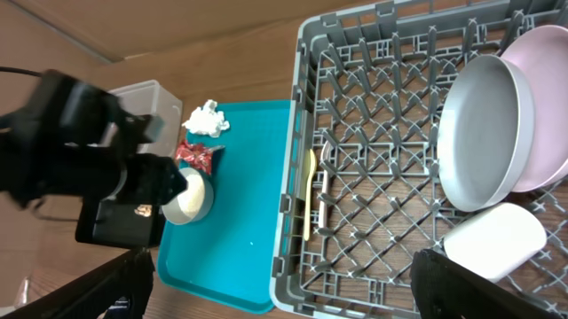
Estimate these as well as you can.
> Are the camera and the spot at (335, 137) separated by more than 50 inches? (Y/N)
N
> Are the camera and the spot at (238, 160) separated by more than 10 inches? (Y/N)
Y
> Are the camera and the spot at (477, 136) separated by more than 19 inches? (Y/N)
N
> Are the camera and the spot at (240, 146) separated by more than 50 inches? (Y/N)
N
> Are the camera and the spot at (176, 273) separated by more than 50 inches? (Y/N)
N
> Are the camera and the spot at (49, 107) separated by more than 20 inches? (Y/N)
N
